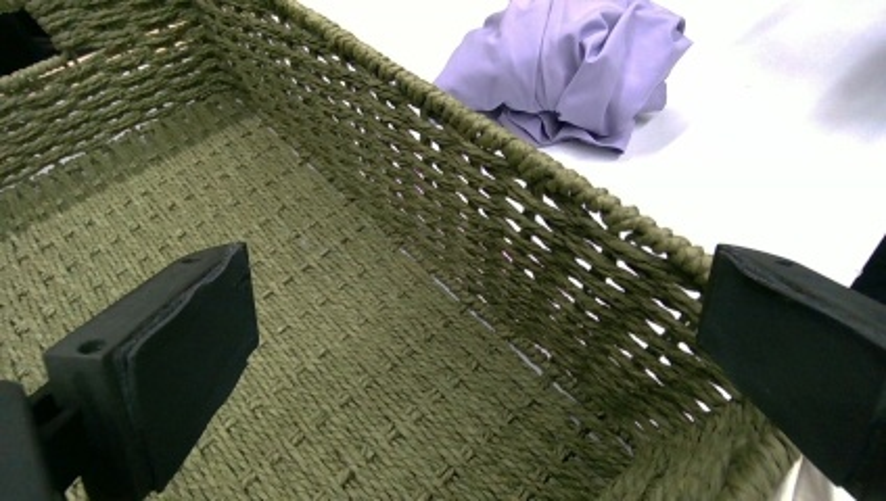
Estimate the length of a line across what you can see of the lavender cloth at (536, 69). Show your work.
Real size ≈ 13.9 cm
Endpoints: (449, 65), (666, 77)
Apparent size = √((666 - 449)² + (77 - 65)²) = 217 px
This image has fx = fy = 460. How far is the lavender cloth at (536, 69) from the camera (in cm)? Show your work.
Depth = focal length · real size / apparent size = 460 · 13.9 / 217 = 29.5 cm
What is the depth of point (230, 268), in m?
0.082
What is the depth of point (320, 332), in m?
0.231
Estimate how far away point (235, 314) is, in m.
0.083
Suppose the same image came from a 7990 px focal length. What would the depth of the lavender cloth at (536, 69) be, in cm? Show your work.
Depth = focal length · real size / apparent size = 7990 · 13.9 / 217 = 511.8 cm
